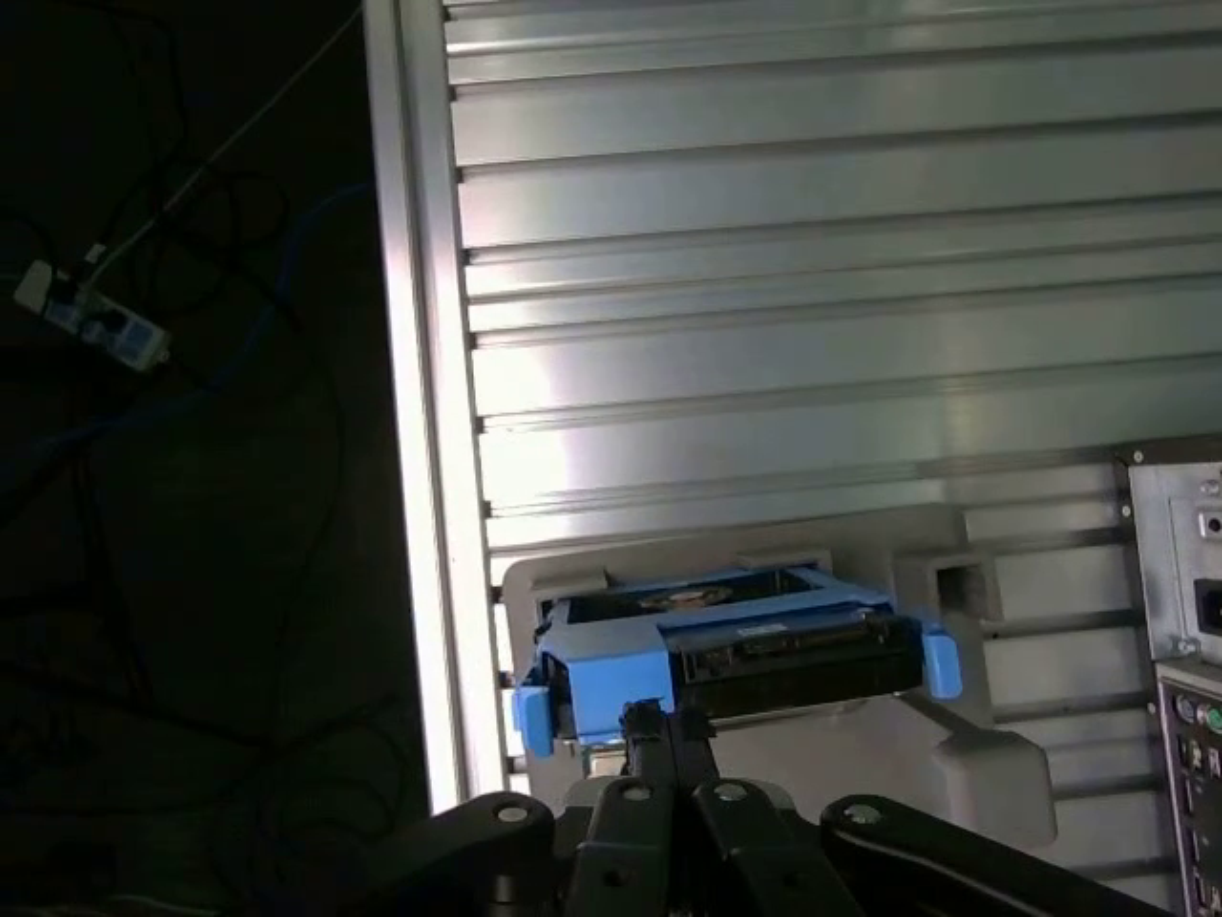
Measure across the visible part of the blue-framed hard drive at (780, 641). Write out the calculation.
Physical size ≈ 10.8 cm
Opposite edges: (518, 679), (922, 622)
Size in the image = √((922 − 518)² + (679 − 622)²) = 408 px
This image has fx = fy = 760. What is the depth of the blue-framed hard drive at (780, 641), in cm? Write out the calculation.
Depth = focal length × physical size / size in the image = 760 × 10.8 / 408 = 20.1 cm
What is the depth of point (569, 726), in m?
0.192
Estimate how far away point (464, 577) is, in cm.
34.6
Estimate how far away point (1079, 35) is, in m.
0.364
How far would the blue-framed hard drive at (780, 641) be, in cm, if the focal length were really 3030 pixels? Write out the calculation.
Depth = focal length × physical size / size in the image = 3030 × 10.8 / 408 = 80.2 cm
